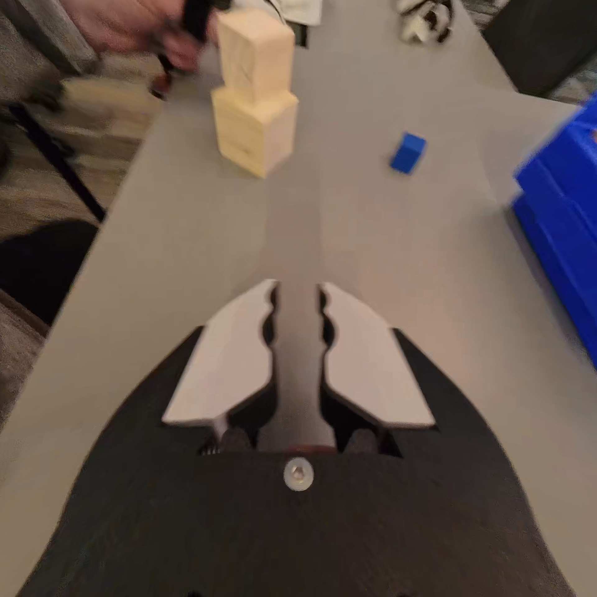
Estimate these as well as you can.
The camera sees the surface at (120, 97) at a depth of 146.9 cm.
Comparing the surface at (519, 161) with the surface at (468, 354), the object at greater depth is the surface at (519, 161).
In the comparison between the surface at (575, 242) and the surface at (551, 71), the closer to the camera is the surface at (575, 242).
